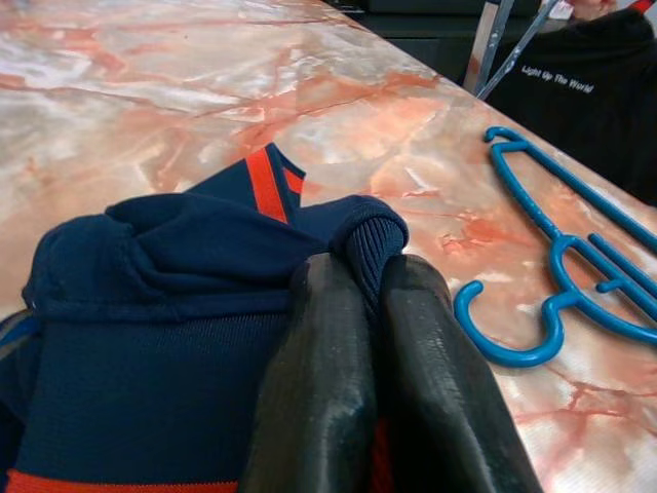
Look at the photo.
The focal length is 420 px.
For this image, determine the depth of the spot at pixel <454, 196>. (in centimetres) No need to be exact. Number only.
30

For this image, determine the depth of the spot at pixel <8, 202>. (in centimetres) No need to be exact. Number only.
24

For this image, determine the depth of the spot at pixel <107, 310>. (in centimetres) No need to be exact. Number only.
11

For this image, determine the depth of the spot at pixel <222, 254>. (in centimetres) No need to be exact. Number only.
12

